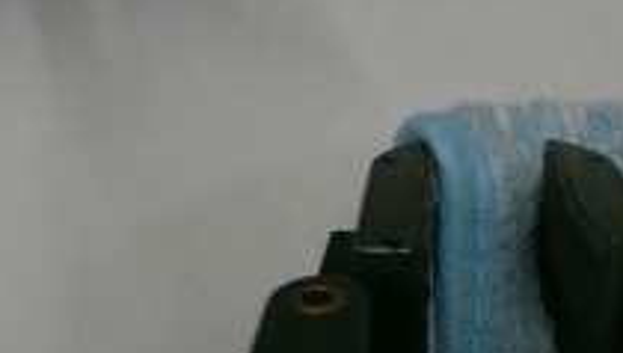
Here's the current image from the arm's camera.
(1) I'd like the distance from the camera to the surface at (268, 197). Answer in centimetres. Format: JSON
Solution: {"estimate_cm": 14.5}
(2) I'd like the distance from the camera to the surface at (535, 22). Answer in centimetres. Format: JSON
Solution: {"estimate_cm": 14.9}
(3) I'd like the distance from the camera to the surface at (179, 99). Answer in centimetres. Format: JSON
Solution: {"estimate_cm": 16.6}
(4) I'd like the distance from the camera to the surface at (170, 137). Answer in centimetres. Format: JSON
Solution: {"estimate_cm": 16.0}
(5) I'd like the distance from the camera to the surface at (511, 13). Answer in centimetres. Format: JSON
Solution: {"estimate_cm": 15.2}
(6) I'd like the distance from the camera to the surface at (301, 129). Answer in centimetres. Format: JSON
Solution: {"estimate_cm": 15.2}
